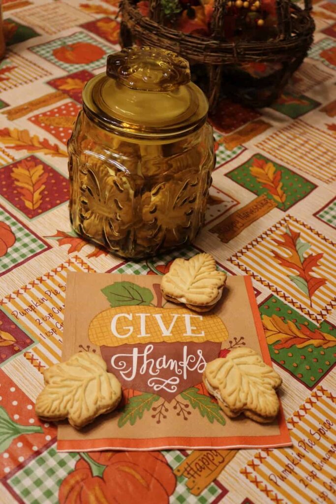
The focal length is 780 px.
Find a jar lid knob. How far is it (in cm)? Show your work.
Pixel: (148, 69)
Opposite edges: (107, 65), (190, 73)
Apparent size = sqrt((190 - 107)^2 + (73 - 65)^2) = 83 px
Real size ≈ 6.5 cm
Depth = focal length * real size / apparent size = 780 * 6.5 / 83 = 61.1 cm
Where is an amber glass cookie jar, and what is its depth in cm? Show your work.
Pixel: (140, 155)
Opposite edges: (133, 257), (149, 48)
Apparent size = sqrt((149 - 133)^2 + (257 - 48)^2) = 210 px
Real size ≈ 16.6 cm
Depth = focal length * real size / apparent size = 780 * 16.6 / 210 = 61.7 cm
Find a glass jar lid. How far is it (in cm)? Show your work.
Pixel: (146, 94)
Opposite edges: (84, 87), (206, 101)
Apparent size = sqrt((206 - 84)^2 + (101 - 87)^2) = 123 px
Real size ≈ 9.5 cm
Depth = focal length * real size / apparent size = 780 * 9.5 / 123 = 60.2 cm
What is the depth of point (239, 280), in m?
0.658
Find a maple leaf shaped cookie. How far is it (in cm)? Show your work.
Pixel: (78, 390)
Opposite edges: (35, 407), (114, 377)
Apparent size = sqrt((114 - 35)^2 + (407 - 377)^2) = 85 px
Real size ≈ 6.0 cm
Depth = focal length * real size / apparent size = 780 * 6.0 / 85 = 55.1 cm
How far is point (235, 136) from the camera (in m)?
0.835
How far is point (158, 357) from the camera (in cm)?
59.2
